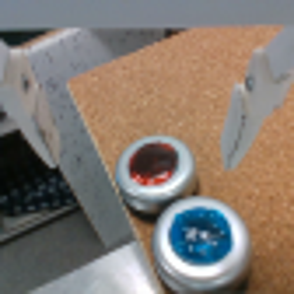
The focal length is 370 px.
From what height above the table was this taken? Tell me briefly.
The camera is at 27.5 cm.
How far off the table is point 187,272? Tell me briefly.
It's 4.1 cm up.
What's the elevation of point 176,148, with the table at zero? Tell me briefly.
It's 4.1 cm up.
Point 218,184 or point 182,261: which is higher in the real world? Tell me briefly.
Point 182,261 is higher.
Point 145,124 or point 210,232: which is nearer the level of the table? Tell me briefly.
It's point 145,124.
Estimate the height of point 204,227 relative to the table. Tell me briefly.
It's 4.7 cm up.
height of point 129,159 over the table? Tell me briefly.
Its height is 4.0 cm.
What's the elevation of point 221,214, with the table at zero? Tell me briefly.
Its height is 4.5 cm.
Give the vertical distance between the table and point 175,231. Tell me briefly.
It's 4.5 cm up.
